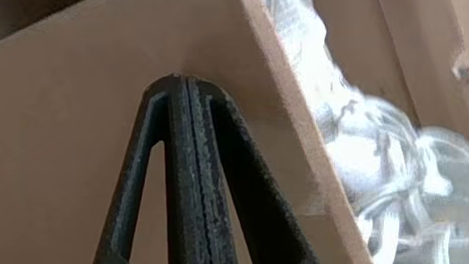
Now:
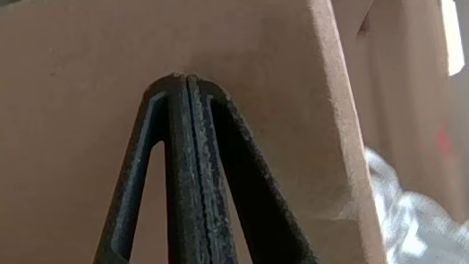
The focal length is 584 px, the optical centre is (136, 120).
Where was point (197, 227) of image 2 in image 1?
on the gripper
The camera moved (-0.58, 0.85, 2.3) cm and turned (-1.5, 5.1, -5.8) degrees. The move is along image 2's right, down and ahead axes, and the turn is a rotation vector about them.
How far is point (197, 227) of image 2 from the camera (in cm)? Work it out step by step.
In image 1: it moves with the camera, so can't triangulate
Depth by eye: about 8.9 cm
